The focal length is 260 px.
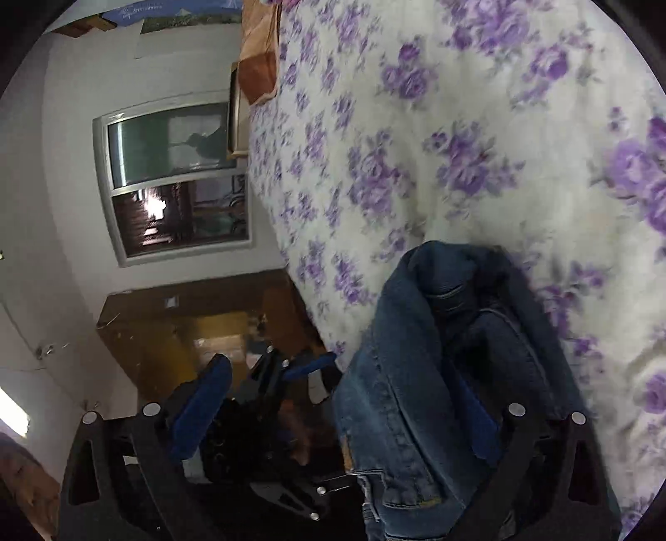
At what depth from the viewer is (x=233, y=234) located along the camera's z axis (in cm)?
200.5

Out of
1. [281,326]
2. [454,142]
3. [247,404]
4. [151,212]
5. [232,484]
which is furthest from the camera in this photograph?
[151,212]

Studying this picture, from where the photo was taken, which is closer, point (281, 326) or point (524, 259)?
point (524, 259)

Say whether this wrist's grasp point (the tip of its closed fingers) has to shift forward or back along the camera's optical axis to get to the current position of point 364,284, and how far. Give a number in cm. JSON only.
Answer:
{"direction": "forward", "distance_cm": 8.9}

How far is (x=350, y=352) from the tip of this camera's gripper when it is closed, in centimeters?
14.0

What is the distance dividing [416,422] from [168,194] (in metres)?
2.14

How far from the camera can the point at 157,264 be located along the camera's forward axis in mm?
1644

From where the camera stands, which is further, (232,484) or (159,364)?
(159,364)

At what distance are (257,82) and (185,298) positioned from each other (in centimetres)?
161.8

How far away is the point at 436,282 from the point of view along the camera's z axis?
0.11m

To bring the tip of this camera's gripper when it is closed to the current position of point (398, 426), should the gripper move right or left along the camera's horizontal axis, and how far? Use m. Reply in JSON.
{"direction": "right", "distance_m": 0.025}

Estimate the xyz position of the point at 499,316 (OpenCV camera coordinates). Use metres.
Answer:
(0.069, 0.014, 0.092)

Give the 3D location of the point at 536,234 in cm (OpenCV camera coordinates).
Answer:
(8.6, -2.1, 8.3)

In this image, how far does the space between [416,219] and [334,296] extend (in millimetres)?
140

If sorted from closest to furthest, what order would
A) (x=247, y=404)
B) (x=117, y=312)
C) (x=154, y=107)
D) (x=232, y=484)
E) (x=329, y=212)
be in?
(x=232, y=484) < (x=247, y=404) < (x=329, y=212) < (x=154, y=107) < (x=117, y=312)

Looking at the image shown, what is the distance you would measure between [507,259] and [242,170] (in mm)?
1863

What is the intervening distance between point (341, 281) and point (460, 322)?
0.16 m

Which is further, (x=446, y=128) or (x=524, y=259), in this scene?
(x=446, y=128)

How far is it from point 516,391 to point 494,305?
0.133 ft

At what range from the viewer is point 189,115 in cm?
119.6

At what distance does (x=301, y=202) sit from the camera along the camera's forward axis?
36.0 cm

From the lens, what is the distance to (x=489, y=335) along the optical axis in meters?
0.10

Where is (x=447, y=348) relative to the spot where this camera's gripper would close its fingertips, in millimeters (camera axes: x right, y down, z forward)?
(50, -7, -23)

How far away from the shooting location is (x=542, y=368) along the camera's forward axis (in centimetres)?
7.5

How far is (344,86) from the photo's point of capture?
0.627 feet

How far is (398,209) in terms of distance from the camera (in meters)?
0.17

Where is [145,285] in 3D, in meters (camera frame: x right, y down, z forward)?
(-1.538, 0.015, 1.662)
